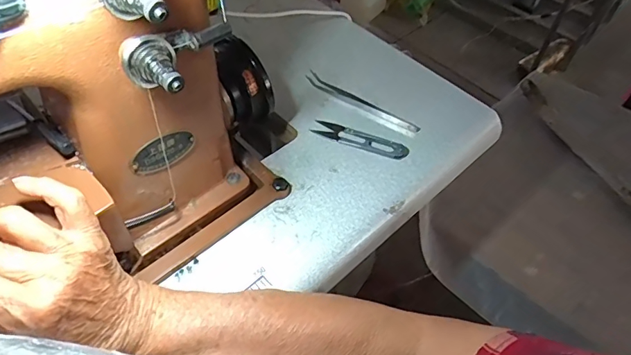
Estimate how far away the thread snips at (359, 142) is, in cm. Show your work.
Edges: (311, 129), (404, 157)
Actual span across the view ≈ 10.6 cm
Span in pixels = √((404 - 311)² + (157 - 129)²) = 97 px
Focal length ≈ 450 px
Depth = focal length × actual span / span in pixels = 450 × 10.6 / 97 = 49.2 cm
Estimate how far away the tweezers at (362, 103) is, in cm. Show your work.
Edges: (306, 75), (416, 132)
Actual span across the view ≈ 14.6 cm
Span in pixels = √((416 - 306)² + (132 - 75)²) = 124 px
Depth = focal length × actual span / span in pixels = 450 × 14.6 / 124 = 53.0 cm
